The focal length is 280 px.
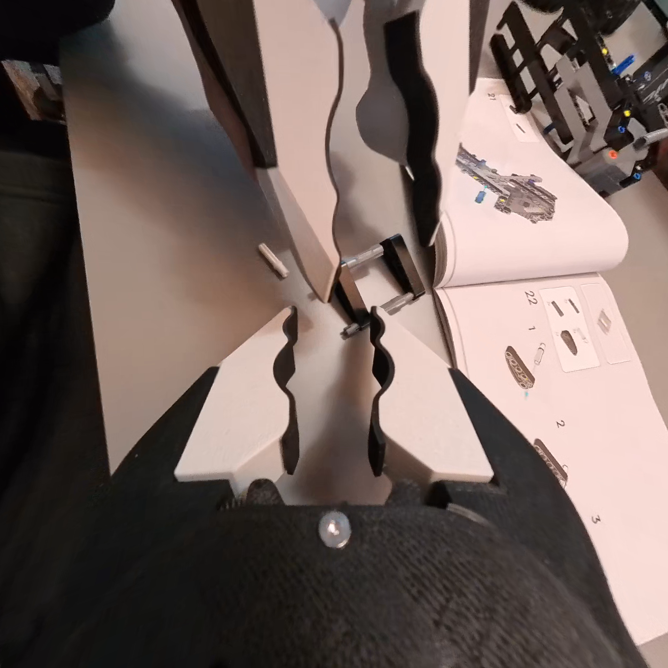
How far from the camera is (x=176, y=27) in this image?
7.87 inches

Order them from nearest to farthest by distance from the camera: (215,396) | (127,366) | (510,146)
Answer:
(215,396) < (127,366) < (510,146)

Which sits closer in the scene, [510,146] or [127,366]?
[127,366]

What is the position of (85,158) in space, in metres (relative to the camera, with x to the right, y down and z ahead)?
(-0.144, -0.101, 0.162)

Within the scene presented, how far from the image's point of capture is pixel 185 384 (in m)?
0.139

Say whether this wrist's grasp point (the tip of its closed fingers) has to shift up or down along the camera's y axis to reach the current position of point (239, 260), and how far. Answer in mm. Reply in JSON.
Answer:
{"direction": "up", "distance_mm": 28}

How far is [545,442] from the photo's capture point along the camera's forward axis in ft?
0.519

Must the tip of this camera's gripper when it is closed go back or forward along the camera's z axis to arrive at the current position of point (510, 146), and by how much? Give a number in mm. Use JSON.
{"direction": "forward", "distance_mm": 64}

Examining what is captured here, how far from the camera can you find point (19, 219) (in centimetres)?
16.3

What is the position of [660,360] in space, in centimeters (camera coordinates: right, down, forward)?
(21.8, 1.8, 18.7)

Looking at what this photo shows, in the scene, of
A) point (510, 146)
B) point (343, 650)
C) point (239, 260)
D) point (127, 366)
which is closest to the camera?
point (343, 650)

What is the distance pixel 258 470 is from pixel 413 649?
0.042m

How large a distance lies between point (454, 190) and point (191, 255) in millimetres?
164

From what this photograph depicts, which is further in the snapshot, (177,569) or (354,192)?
(354,192)

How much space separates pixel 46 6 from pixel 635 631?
17.89 inches

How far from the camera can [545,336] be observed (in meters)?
0.176

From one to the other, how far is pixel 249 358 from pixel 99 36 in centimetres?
26.0

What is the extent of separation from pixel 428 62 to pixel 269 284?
0.115m

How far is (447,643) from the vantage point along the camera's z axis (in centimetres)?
3.8

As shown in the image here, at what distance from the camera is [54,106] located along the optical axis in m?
0.677

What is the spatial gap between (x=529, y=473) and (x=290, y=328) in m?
0.093

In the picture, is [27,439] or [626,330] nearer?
[27,439]

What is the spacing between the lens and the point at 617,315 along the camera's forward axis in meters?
0.189

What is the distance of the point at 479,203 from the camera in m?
0.172

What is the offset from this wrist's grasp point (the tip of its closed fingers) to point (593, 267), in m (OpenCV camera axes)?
(0.170, -0.029, 0.032)

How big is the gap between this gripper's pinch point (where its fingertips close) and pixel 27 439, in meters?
0.196

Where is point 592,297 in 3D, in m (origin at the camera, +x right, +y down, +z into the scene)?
(0.175, -0.024, 0.190)
